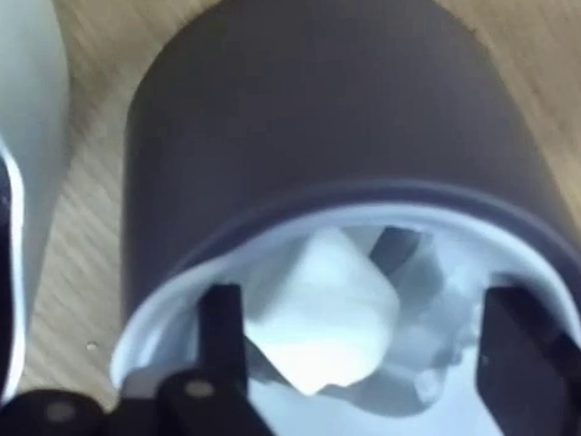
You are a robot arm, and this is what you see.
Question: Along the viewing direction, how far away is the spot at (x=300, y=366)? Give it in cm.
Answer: Approx. 19.4 cm

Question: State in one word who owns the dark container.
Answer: Unknown

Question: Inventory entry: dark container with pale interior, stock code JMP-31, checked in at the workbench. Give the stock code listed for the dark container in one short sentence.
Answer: The stock code is JMP-31.

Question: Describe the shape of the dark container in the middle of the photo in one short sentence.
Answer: It is a rounded cylinder with an open end.

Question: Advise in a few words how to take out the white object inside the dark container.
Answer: Grip its sides gently, pull straight out

